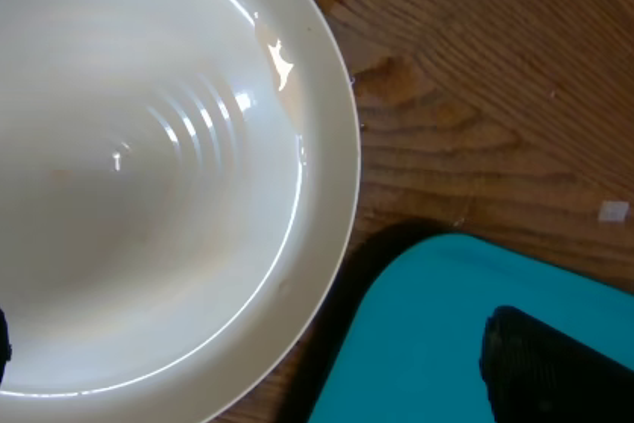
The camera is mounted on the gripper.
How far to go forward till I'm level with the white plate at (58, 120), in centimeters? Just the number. 8.3
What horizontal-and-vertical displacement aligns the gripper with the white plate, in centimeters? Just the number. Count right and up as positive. -6.3, 0.9
